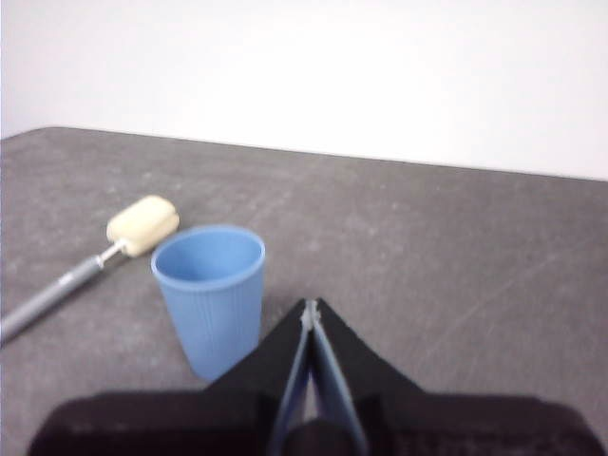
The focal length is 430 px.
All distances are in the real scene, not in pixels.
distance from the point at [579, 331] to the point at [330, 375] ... 39.6 cm
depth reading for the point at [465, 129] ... 72.3 cm
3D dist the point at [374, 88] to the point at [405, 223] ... 28.7 cm
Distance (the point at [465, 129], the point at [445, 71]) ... 10.2 cm
